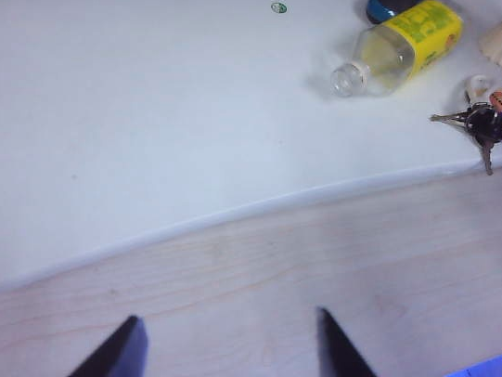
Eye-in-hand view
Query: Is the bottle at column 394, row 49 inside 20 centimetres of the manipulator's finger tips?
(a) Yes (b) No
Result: (b) No
